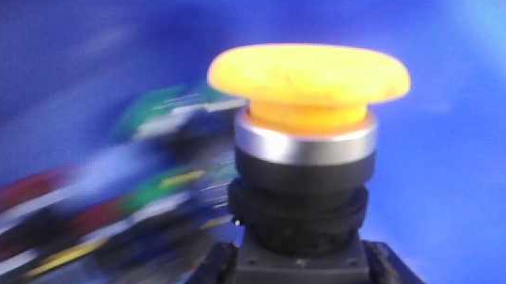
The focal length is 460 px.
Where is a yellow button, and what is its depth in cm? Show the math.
Pixel: (303, 88)
Endpoints: (217, 89), (409, 89)
Apparent size = 409 - 217 = 192 px
Physical size ≈ 4.1 cm
Distance = focal length * physical size / apparent size = 460 * 4.1 / 192 = 9.8 cm
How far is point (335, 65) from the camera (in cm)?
9.4
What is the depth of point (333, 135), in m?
0.09
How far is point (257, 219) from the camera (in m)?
0.10
